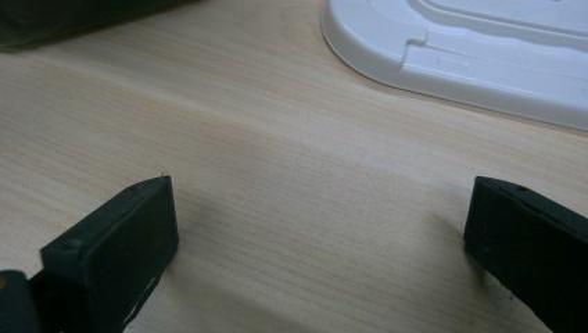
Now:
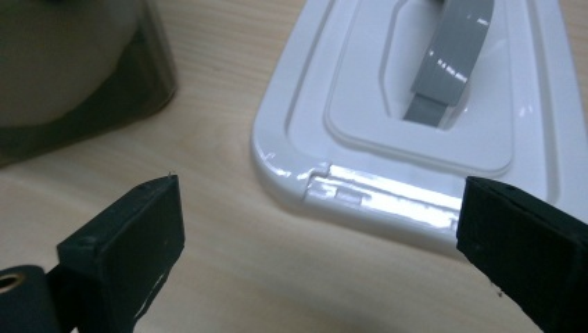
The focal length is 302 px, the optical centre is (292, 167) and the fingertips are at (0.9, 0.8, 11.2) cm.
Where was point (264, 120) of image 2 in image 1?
out of view
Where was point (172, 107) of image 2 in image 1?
out of view
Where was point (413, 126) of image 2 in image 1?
out of view
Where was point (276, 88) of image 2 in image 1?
out of view
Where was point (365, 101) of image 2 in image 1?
out of view
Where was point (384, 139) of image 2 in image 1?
[483, 8]
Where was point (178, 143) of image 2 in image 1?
[237, 25]
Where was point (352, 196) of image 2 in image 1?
[456, 64]
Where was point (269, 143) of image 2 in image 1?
[352, 13]
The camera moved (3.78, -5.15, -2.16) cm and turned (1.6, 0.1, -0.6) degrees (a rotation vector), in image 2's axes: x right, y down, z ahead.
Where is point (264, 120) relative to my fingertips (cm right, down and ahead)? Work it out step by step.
In image 1: out of view, so can't triangulate
Depth ≈ 16.2 cm
Right of the camera = (x - centre x) · depth / focal length = (264 - 292) · 16.2 / 302 = -1.5 cm
Down from the camera = (y - centre y) · depth / focal length = (120 - 167) · 16.2 / 302 = -2.5 cm
From the fingertips = (right, down, depth) - fingertips = (-1.5, -2.5, 16.2) - (0.9, 0.8, 11.2) = (-2.4, -3.3, 5.0) cm
Between the fingers? no
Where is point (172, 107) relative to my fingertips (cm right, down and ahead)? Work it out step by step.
In image 1: out of view, so can't triangulate
Depth ≈ 18.0 cm
Right of the camera = (x - centre x) · depth / focal length = (172 - 292) · 18.0 / 302 = -7.2 cm
Down from the camera = (y - centre y) · depth / focal length = (107 - 167) · 18.0 / 302 = -3.6 cm
From the fingertips = (right, down, depth) - fingertips = (-7.2, -3.6, 18.0) - (0.9, 0.8, 11.2) = (-8.1, -4.4, 6.8) cm
Between the fingers? no
